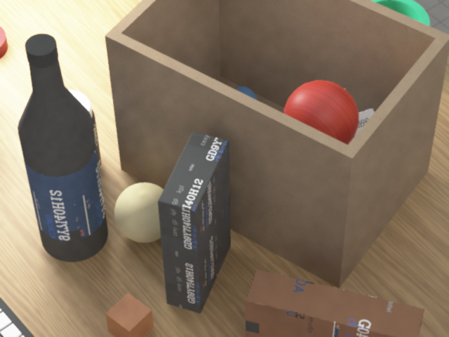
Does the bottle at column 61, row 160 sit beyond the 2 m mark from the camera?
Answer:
Nope
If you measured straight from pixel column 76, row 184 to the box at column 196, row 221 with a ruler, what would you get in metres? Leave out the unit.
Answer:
0.15
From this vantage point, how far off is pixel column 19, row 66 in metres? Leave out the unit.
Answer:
1.58
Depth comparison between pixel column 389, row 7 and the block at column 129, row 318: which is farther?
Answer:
pixel column 389, row 7
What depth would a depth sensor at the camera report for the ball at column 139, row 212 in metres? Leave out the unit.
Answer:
1.35
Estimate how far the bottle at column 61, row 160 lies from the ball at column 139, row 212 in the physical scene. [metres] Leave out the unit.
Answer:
0.14
